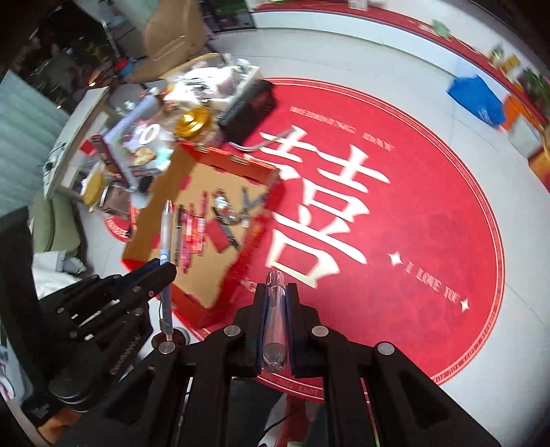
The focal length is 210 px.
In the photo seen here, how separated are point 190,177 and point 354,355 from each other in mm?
498

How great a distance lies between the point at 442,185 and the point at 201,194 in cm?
52.5

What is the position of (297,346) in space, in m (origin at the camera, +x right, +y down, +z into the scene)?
(0.007, 0.042, 0.072)

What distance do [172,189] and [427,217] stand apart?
54.4cm

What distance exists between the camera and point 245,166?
36.7cm

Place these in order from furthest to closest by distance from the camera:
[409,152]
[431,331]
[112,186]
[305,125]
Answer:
[112,186], [305,125], [409,152], [431,331]

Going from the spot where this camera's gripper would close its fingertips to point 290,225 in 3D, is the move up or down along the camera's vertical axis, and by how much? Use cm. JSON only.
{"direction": "up", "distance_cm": 5.5}

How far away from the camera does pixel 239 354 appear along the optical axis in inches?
2.67

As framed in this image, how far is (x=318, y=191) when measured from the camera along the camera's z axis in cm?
39.1

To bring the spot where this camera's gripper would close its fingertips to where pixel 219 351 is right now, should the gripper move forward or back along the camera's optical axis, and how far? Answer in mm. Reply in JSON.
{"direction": "back", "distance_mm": 66}

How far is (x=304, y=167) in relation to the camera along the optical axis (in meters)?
0.408

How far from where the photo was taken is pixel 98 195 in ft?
1.446

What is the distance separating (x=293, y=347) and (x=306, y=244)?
30.9 cm

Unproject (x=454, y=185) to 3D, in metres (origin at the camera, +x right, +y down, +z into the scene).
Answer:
(0.379, -0.105, 0.326)

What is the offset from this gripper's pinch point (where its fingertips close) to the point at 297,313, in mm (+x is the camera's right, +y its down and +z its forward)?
(8, -2, -39)

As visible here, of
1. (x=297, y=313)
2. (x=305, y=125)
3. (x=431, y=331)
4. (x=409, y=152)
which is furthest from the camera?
(x=305, y=125)

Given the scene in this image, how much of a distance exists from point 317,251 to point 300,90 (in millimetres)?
414

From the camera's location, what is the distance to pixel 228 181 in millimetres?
437

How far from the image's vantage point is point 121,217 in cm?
56.1

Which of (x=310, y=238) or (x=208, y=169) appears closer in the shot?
(x=310, y=238)

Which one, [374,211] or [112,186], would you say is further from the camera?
[112,186]

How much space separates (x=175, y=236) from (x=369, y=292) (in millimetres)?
416

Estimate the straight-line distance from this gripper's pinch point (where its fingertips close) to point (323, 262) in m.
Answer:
0.247

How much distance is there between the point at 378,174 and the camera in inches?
14.61

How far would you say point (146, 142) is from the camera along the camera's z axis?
409mm

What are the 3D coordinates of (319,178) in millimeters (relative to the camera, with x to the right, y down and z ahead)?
(82, -109, 396)

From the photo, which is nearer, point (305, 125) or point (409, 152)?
point (409, 152)
